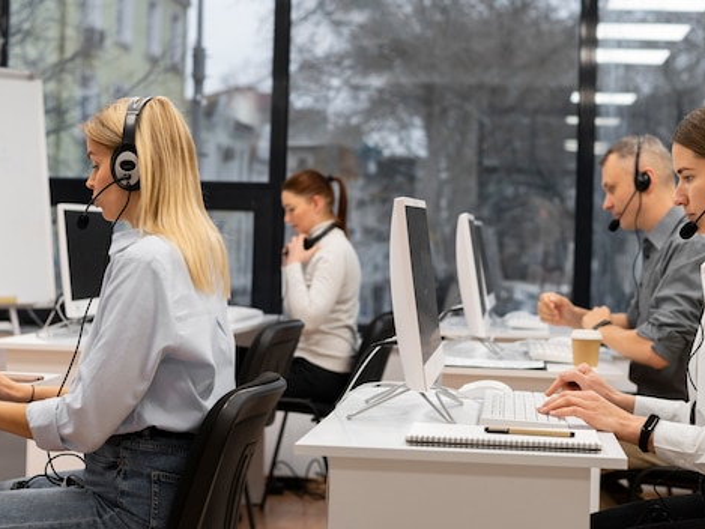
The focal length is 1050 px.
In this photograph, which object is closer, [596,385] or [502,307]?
[596,385]

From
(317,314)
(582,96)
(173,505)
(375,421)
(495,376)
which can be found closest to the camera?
(173,505)

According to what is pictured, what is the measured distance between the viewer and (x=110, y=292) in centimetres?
172

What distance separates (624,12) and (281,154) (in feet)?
5.71

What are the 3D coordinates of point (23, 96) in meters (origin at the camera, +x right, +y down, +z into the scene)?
(-1.44, -0.73, 4.60)

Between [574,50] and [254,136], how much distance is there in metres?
1.56

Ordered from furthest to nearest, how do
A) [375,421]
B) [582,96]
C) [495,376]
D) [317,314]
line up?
1. [582,96]
2. [317,314]
3. [495,376]
4. [375,421]

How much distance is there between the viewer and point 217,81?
16.5ft

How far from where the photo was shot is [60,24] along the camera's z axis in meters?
5.04

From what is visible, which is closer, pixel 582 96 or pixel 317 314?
pixel 317 314

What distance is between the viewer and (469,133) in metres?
5.00

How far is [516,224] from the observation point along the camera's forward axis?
16.3ft

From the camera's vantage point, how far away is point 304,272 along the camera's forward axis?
4194mm

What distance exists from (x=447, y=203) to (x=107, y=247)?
184 centimetres

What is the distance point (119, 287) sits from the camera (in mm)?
1709

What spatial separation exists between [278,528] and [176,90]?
7.28ft

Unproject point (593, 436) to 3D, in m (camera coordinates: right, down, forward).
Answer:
(0.39, 0.28, 1.73)

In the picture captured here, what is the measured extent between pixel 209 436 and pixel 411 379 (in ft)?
1.72

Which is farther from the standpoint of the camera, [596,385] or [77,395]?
[596,385]

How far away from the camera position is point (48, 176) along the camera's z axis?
4907 millimetres

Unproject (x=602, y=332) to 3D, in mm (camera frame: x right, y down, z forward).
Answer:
(725, 199, 3066)

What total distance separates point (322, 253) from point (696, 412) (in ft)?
7.59

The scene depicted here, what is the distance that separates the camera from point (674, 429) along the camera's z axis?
1.76 m
